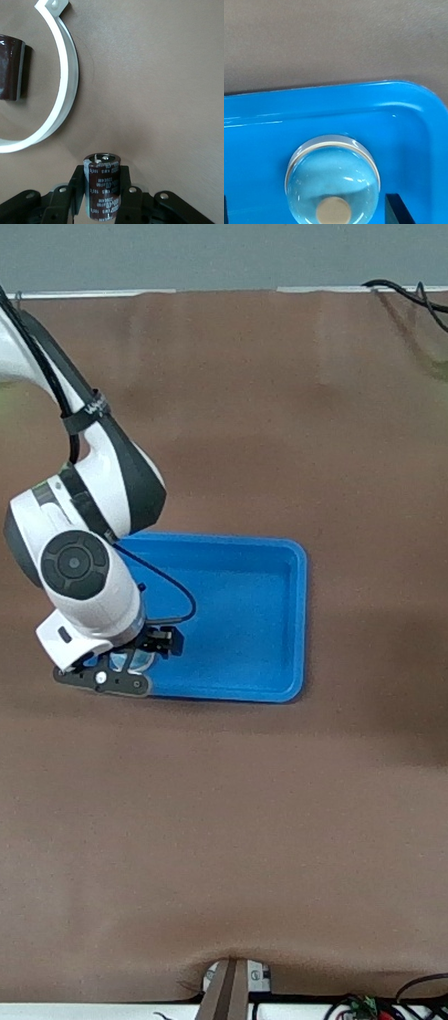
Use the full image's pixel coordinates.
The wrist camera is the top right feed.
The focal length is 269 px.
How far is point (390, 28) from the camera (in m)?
0.17
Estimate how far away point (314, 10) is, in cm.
17.1
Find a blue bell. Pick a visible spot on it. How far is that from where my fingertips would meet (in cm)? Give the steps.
Where the fingertips would meet: pixel (305, 199), depth ≈ 16.4 cm
Blue bell: pixel (333, 185), depth ≈ 15.3 cm
Ahead = object depth - fingertip depth = 15.3 - 16.4 = -1.1 cm
Right of the fingertips ≈ 1.6 cm
Down from the fingertips ≈ -1.2 cm
Total distance = √(ahead² + right² + down²) = √((-1.1)² + 1.6² + (-1.2)²) = 2.3 cm
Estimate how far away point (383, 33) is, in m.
0.17
